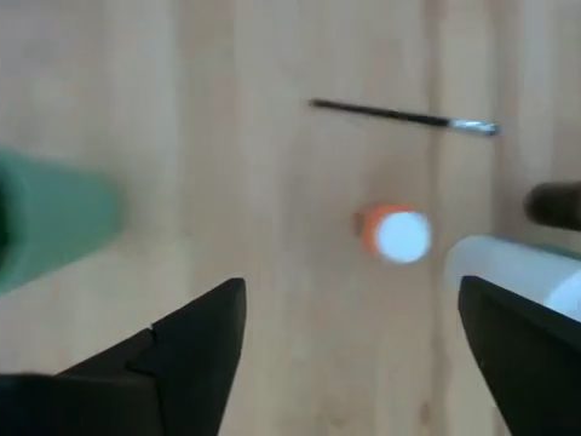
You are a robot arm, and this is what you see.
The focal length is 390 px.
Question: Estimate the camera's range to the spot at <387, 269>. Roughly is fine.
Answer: 30 cm from the camera.

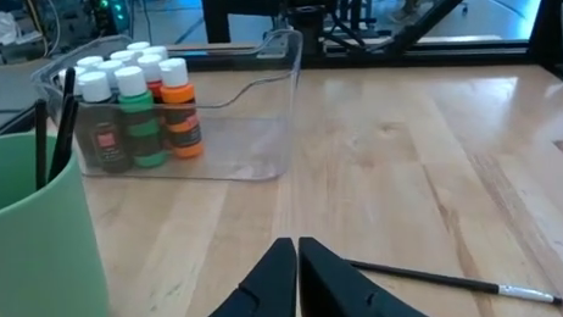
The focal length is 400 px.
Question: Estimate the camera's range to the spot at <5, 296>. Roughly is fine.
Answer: 17 cm from the camera.

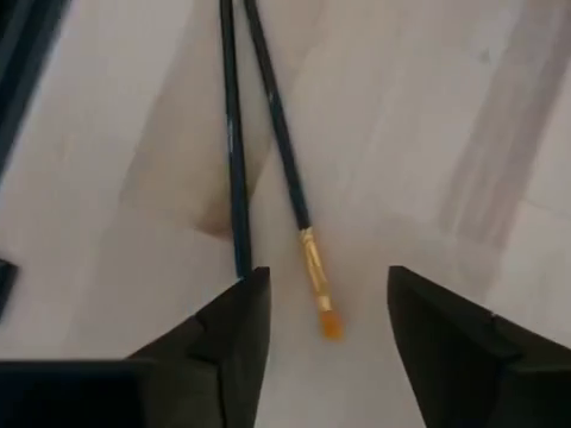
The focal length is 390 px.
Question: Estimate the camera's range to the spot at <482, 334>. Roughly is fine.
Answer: 7 cm from the camera.

